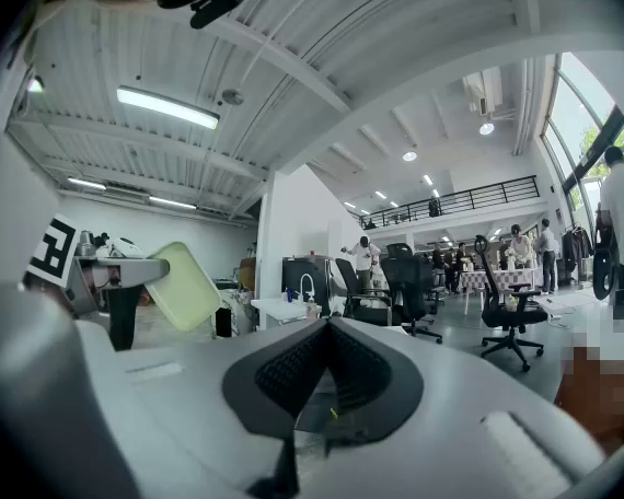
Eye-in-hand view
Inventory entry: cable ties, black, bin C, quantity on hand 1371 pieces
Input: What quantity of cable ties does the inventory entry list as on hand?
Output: The entry lists 1371 pieces on hand.
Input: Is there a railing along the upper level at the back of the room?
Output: Yes, a dark one.
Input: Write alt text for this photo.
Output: A wide fisheye view past a gripper into a bright, high-ceilinged workspace with black office chairs and people gathered in the background.
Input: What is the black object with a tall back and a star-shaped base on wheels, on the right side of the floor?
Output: It is an office swivel chair.
Input: whether the spot @ (181, 285) is farther from the viewer than point (277, 177)
True or false?
Output: false
